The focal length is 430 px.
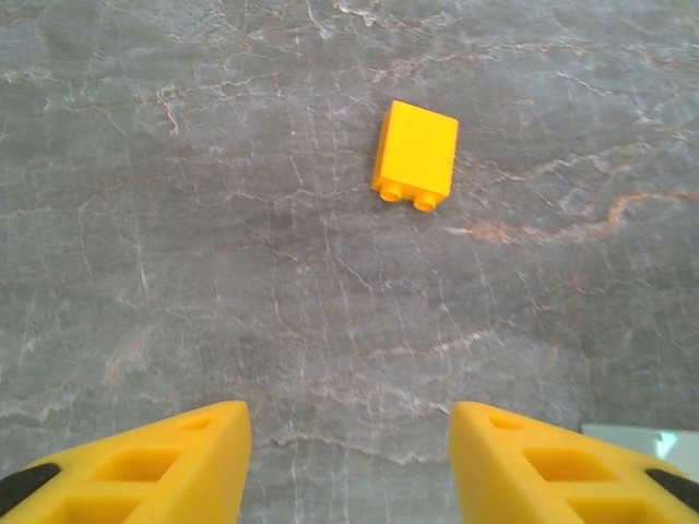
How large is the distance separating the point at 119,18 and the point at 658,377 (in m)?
0.30

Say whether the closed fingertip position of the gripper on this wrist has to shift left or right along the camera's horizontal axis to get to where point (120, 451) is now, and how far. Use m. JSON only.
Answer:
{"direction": "left", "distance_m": 0.038}

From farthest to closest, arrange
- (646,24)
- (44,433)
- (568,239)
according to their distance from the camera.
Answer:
(646,24) → (568,239) → (44,433)

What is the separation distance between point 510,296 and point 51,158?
20.3 cm

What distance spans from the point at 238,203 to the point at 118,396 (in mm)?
86

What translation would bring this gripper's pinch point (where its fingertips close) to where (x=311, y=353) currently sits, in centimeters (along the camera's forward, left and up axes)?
(7.9, 1.4, -0.2)

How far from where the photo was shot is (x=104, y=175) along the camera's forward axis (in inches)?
6.67

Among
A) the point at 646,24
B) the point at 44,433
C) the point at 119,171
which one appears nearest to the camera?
the point at 44,433

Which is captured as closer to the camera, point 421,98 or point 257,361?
point 257,361

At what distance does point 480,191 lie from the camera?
0.21 metres

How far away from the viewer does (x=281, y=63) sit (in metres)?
0.20

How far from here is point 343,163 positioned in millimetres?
195

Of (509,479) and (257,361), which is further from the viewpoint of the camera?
(257,361)

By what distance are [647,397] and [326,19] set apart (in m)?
0.24

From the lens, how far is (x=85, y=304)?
0.518 ft

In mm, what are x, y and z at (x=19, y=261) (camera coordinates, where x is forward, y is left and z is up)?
(156, 119, 1)

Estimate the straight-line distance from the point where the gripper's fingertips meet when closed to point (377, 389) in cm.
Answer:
8.5

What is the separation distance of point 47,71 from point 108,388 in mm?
130

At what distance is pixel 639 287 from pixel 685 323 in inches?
1.23

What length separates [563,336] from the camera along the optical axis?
20.1 cm

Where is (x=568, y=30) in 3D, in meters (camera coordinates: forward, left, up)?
(0.247, -0.130, 0.135)

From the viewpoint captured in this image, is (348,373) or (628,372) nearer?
(348,373)

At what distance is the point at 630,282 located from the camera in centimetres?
21.7

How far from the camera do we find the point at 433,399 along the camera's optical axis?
0.591 feet

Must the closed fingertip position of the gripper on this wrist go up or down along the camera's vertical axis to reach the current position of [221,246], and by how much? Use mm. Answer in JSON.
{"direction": "up", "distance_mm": 42}

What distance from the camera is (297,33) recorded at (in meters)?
0.20

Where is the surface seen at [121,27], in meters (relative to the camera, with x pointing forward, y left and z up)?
(0.185, 0.097, 0.102)
